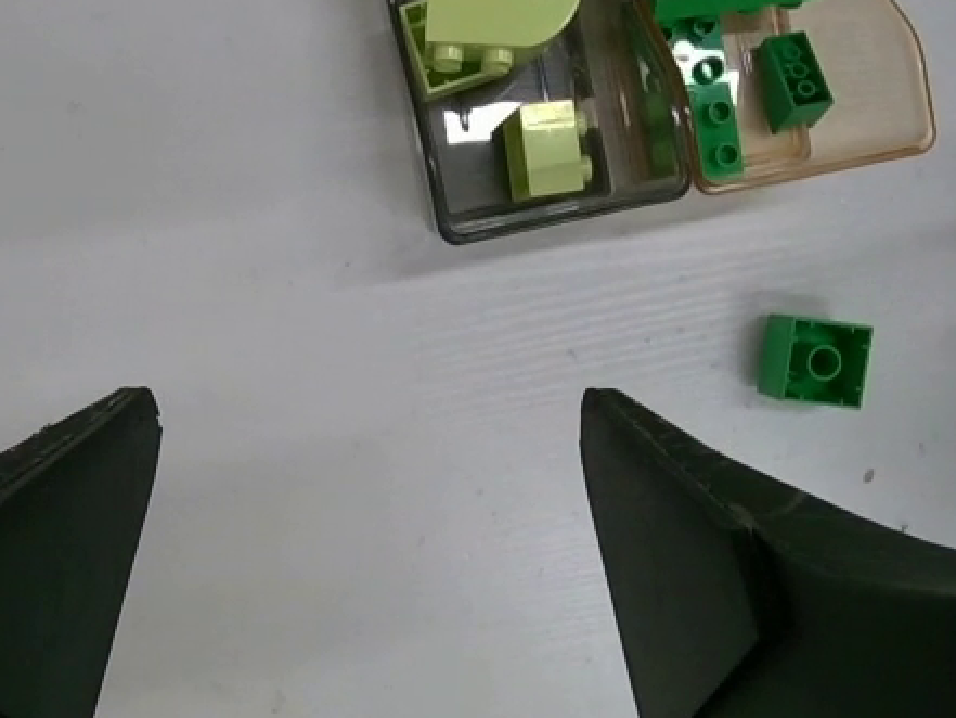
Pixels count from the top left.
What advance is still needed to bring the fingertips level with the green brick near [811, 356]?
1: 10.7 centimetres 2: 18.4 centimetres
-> 1: 10.7 centimetres
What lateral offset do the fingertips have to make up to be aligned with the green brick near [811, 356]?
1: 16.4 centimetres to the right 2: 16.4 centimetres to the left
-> 1: 16.4 centimetres to the right
